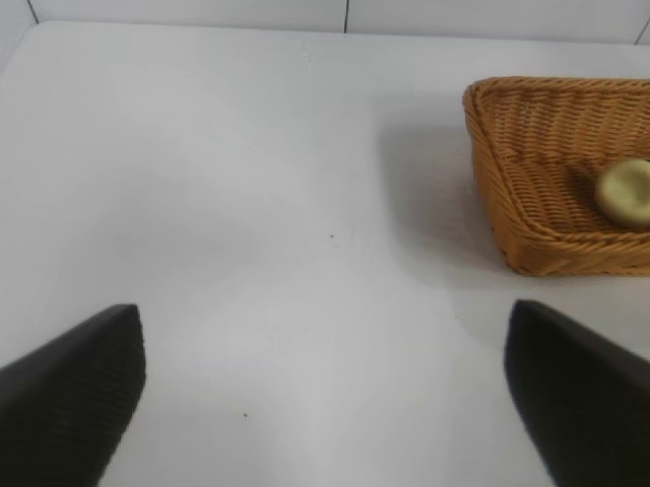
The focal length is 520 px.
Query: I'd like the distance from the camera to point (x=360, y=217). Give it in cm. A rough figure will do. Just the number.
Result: 48
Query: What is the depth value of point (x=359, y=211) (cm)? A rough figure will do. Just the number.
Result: 48
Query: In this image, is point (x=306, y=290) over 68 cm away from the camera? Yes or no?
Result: No
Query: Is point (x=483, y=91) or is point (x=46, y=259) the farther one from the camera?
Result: point (x=483, y=91)
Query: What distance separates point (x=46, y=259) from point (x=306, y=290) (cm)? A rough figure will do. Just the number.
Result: 21
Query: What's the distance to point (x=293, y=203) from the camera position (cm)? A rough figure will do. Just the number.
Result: 48
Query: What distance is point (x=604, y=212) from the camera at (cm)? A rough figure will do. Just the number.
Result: 48
